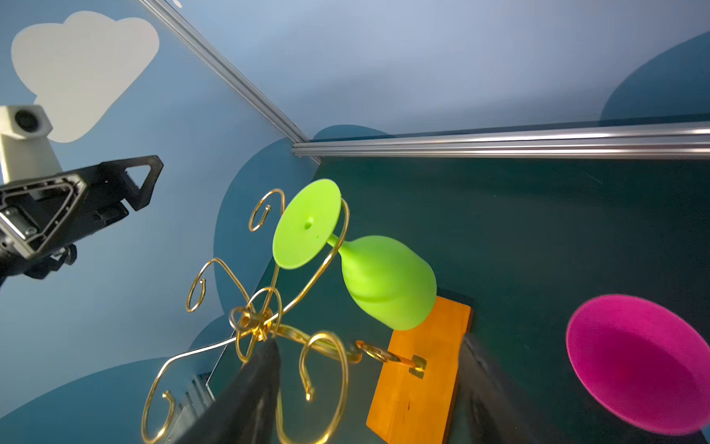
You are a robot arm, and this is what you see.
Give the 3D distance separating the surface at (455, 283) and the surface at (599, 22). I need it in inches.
They're about 15.0 inches apart.
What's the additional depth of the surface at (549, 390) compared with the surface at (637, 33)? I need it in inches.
3.3 inches farther.
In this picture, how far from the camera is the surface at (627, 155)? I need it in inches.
Approximately 13.5 inches.
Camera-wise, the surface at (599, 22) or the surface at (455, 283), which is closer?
The surface at (599, 22) sits closer.
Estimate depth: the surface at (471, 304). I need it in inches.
Depth: 17.6 inches.
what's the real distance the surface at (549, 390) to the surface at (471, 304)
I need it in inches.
Approximately 5.2 inches.
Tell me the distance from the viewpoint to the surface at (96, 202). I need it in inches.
12.3 inches or so.
